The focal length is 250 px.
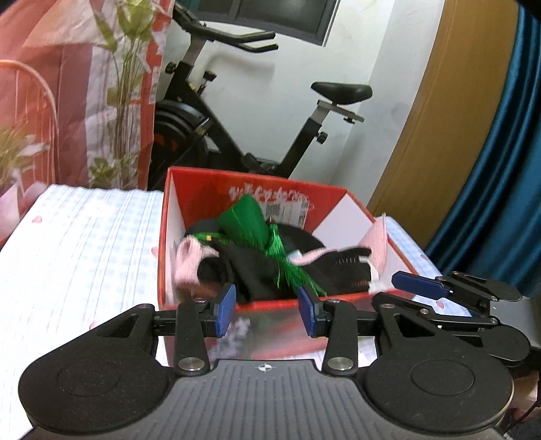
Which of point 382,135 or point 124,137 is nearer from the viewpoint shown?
point 124,137

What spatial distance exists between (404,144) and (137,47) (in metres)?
0.880

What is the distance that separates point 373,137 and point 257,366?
1.124 metres

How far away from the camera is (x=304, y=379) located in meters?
0.054

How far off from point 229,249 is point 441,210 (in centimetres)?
87.0

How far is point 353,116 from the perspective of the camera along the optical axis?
91.2 cm

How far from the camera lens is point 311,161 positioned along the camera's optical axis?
4.339 feet

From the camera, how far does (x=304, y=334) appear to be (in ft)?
0.809

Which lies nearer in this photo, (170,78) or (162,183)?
(170,78)

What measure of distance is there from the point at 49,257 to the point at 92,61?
1.540 feet

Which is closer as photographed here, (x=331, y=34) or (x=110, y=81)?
(x=110, y=81)

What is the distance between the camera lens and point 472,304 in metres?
0.169

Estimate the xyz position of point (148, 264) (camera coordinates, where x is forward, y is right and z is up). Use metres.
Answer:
(0.346, -0.174, -0.052)

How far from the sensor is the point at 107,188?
693 mm

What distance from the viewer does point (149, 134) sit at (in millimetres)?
857

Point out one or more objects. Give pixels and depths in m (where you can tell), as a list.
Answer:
- bright green tassel (284, 261)
- white checked cover (85, 244): 0.333 m
- red box (267, 190): 0.389 m
- exercise bike (223, 135): 1.000 m
- green satin pouch (245, 217): 0.306 m

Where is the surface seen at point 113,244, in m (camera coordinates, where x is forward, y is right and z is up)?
(0.352, -0.244, -0.025)

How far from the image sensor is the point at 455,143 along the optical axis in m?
0.616
